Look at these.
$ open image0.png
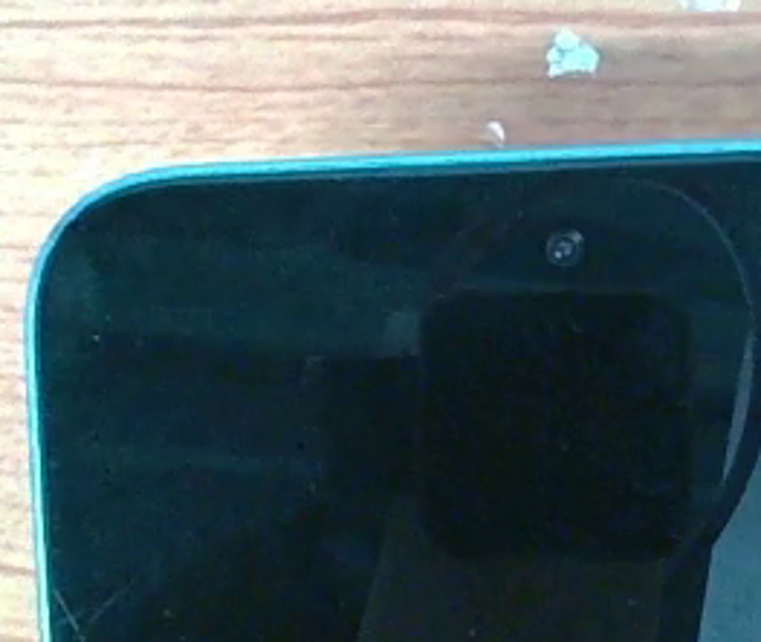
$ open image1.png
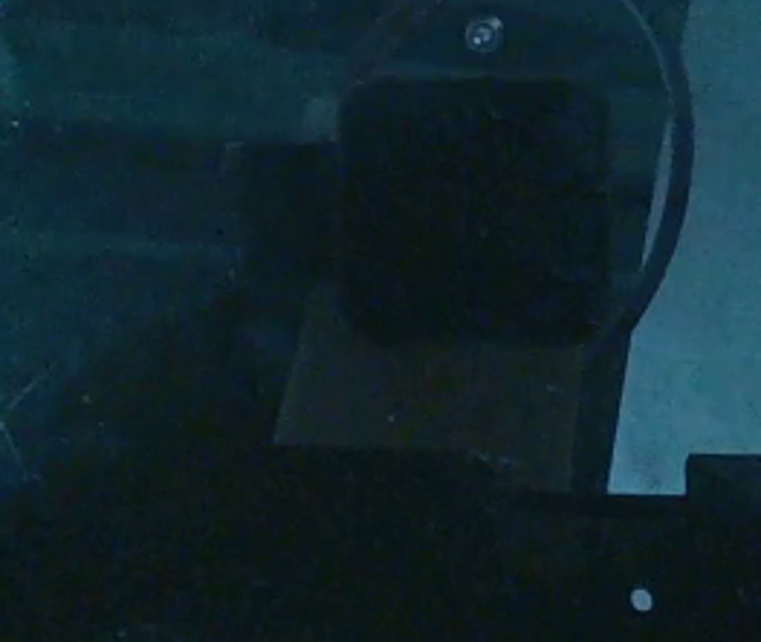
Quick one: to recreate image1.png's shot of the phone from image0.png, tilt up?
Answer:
No
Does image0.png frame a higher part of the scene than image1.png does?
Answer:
Yes
